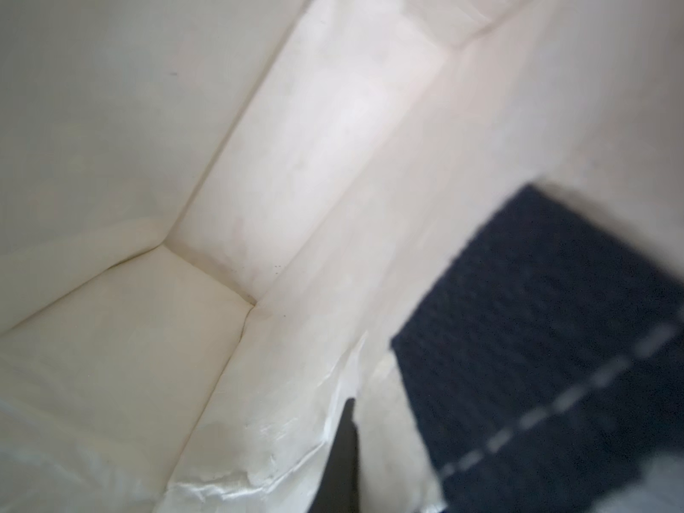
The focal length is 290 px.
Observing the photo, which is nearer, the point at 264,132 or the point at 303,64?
the point at 303,64

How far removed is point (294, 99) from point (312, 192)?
0.256ft

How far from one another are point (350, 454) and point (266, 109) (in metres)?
0.258

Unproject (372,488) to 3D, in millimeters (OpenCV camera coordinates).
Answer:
(7, 49, 65)

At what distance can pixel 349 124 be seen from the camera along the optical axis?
249 millimetres

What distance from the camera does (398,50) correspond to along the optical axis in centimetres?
20.5

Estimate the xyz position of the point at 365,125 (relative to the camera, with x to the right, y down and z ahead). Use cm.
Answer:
(2.1, -10.4, 24.2)

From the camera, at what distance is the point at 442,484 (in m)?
0.069

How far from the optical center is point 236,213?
1.003 ft

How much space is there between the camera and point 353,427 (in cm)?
8.0

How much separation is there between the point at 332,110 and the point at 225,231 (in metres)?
0.163

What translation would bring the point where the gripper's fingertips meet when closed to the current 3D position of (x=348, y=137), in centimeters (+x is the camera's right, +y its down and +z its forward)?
(0.2, -14.8, 15.8)

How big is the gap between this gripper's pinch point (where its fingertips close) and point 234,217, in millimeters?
257

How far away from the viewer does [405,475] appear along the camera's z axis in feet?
0.228

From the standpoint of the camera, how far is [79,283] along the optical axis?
236mm

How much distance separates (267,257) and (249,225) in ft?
0.122

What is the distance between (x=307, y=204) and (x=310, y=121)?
7.3 cm

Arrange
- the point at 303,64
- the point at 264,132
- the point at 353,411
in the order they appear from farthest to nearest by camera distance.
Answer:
the point at 264,132 → the point at 303,64 → the point at 353,411

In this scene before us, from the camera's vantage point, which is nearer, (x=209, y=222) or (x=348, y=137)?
(x=348, y=137)

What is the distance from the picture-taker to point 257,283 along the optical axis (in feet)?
1.077

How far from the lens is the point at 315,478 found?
0.128 metres

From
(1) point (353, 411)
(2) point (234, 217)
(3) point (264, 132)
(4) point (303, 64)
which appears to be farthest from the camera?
(2) point (234, 217)

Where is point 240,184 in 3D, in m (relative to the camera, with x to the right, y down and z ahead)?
(-0.102, -0.068, 0.294)

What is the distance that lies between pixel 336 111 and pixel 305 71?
3.7 cm

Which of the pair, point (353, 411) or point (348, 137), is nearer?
point (353, 411)
